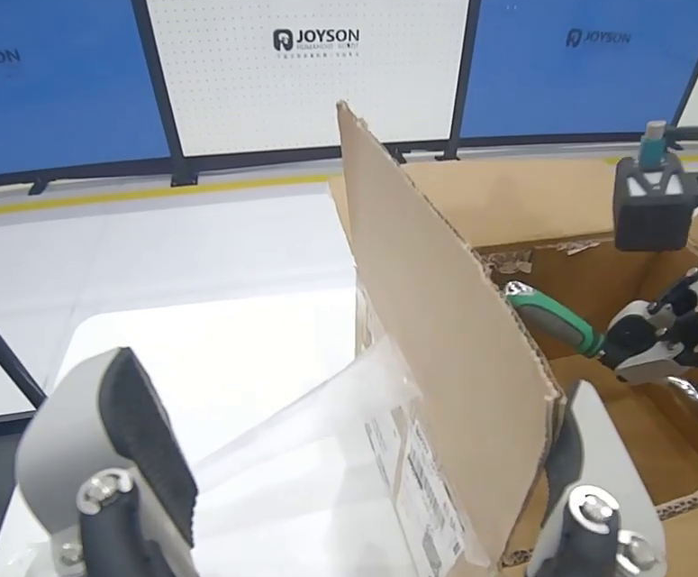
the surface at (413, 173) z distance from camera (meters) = 0.416
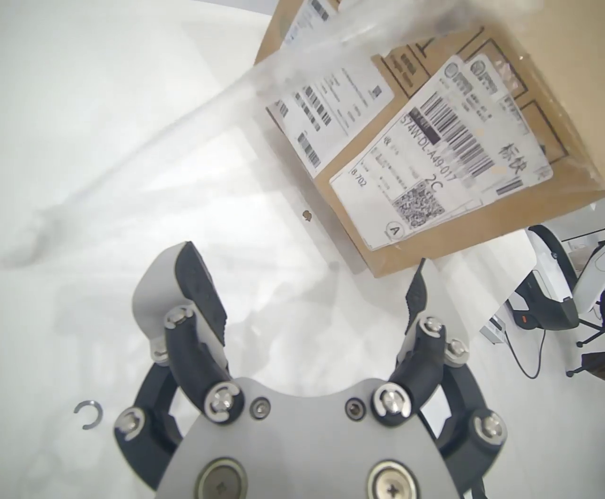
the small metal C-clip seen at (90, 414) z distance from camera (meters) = 0.139
